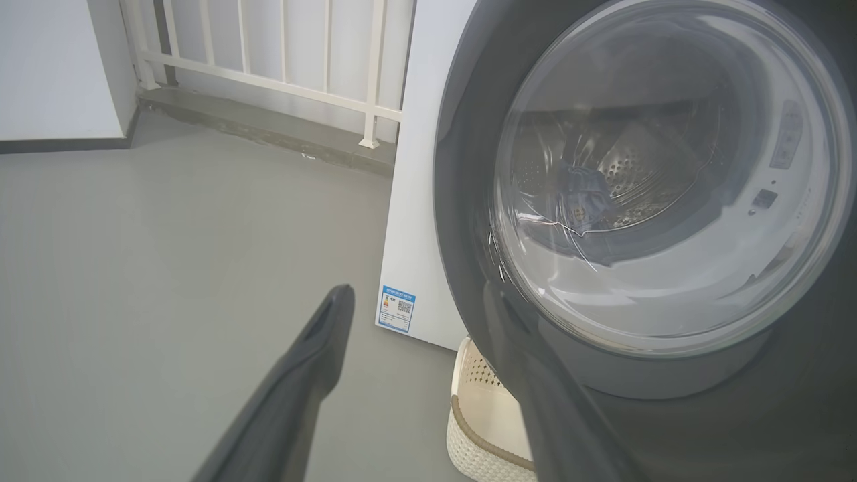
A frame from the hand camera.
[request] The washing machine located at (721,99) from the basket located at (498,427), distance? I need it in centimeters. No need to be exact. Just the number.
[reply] 57
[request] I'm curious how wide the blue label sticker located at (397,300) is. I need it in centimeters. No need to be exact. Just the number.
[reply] 6
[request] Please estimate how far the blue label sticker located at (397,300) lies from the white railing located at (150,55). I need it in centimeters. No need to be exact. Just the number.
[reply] 152
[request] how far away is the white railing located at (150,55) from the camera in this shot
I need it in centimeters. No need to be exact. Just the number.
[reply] 127
